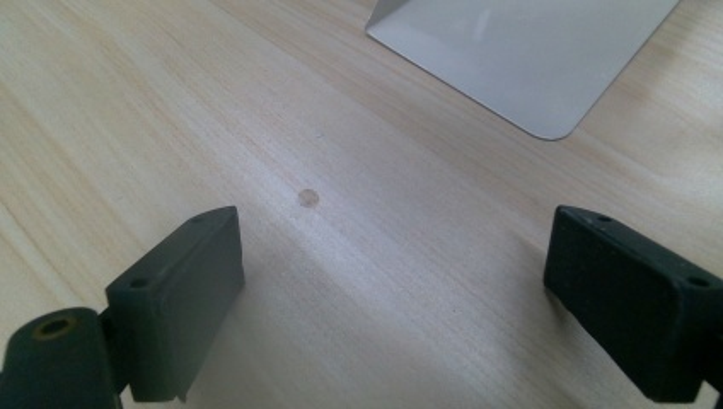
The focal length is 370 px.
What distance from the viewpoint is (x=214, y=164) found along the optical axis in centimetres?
11.9

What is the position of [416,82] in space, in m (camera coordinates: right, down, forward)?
(0.021, -0.045, 0.136)

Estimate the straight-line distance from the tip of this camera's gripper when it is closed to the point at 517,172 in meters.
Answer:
0.04

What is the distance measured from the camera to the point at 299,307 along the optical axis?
97 millimetres

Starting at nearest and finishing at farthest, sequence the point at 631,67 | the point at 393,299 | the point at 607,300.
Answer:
the point at 607,300
the point at 393,299
the point at 631,67

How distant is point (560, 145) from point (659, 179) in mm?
31

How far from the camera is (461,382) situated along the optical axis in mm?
88

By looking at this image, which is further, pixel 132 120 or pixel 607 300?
pixel 132 120

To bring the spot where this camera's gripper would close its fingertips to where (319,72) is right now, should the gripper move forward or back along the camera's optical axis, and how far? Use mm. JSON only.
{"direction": "forward", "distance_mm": 27}

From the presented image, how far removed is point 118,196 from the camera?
0.11 m

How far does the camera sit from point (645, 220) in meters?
0.11

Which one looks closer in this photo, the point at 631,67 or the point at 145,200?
the point at 145,200

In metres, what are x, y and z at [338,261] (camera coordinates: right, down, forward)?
(-0.006, 0.016, 0.103)

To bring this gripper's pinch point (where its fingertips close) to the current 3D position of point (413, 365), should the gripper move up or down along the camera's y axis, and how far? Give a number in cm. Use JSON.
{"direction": "down", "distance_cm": 3.1}

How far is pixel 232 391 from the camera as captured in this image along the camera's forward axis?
8.7 cm

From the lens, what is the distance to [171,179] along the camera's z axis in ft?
0.38

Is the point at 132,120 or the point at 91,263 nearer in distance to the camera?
the point at 91,263

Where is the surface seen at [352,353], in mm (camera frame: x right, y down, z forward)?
(-2, 37, 91)

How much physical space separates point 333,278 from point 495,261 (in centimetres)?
4.5

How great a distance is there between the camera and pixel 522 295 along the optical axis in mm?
98

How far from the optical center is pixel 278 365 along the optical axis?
90 millimetres

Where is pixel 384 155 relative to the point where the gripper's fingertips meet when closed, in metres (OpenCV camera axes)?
(-0.001, -0.024, 0.008)

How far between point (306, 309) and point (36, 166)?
0.10 meters

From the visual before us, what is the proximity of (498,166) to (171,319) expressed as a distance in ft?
0.33

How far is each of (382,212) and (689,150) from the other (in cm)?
10.4

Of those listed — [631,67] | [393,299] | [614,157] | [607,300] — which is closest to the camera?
[607,300]

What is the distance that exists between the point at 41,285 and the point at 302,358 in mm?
74
